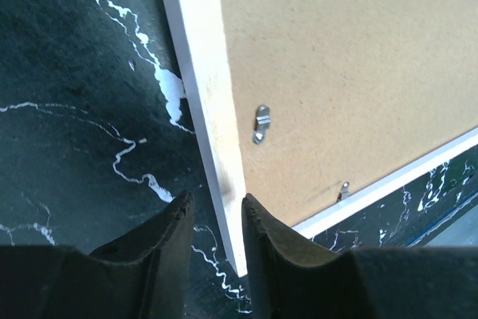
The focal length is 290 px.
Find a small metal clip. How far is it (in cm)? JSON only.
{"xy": [262, 114], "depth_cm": 15.1}
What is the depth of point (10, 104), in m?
0.11
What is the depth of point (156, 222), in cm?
10.0
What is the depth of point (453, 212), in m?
0.44
